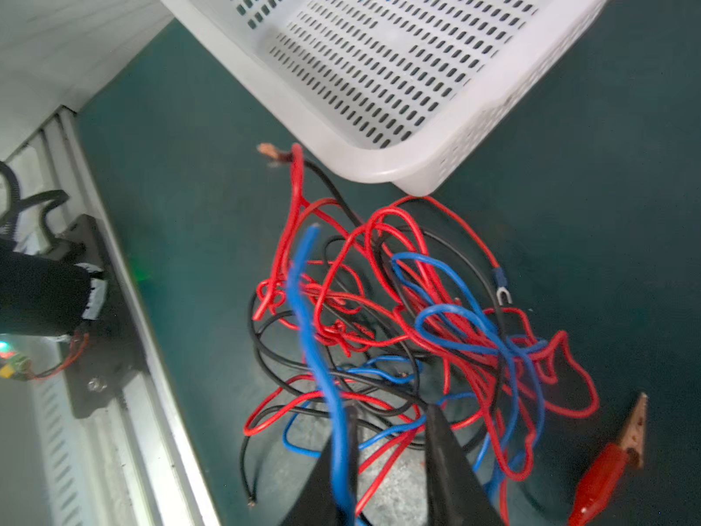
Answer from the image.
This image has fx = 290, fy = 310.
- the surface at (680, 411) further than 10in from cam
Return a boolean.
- False
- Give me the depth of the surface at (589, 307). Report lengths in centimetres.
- It's 16.1cm away.
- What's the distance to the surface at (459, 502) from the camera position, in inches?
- That's 2.5in.
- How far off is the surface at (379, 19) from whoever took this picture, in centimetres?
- Roughly 28.2cm from the viewpoint.
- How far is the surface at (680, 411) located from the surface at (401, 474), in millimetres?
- Around 156mm.
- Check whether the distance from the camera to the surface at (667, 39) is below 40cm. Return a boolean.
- True
